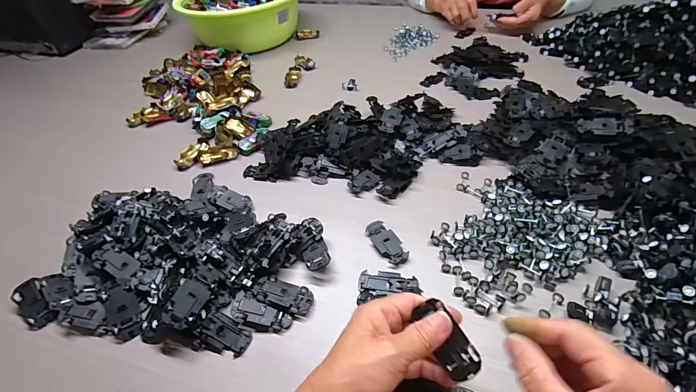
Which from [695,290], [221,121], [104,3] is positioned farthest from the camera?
[104,3]

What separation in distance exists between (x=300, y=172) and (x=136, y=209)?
8.92 inches

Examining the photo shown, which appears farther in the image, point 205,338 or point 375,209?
point 375,209

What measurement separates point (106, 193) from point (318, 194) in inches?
12.80

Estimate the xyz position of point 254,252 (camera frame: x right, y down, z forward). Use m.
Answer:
(-0.107, 0.064, 0.398)

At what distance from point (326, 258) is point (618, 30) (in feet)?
2.307

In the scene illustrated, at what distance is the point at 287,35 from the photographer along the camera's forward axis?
89.8 centimetres

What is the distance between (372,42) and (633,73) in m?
0.533

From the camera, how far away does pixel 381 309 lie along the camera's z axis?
0.278 meters

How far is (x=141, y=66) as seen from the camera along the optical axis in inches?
40.78

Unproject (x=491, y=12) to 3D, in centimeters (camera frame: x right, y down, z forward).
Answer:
(33.8, -43.2, 82.0)

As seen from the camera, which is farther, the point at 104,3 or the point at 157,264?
the point at 104,3

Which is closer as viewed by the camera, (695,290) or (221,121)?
(695,290)

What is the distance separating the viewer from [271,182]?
1.743 ft

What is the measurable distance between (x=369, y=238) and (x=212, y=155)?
0.315 m

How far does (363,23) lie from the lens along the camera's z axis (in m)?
0.920

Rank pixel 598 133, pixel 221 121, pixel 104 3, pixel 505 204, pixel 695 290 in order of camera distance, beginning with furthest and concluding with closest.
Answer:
pixel 104 3, pixel 221 121, pixel 598 133, pixel 505 204, pixel 695 290

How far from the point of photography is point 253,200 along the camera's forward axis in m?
0.498

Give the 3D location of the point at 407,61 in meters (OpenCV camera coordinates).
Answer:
(0.132, -0.300, 0.777)

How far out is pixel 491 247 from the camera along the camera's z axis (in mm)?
401

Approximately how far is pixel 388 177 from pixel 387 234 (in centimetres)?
10.5

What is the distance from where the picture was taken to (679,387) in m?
0.289

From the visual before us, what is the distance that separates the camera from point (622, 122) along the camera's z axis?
0.486 metres
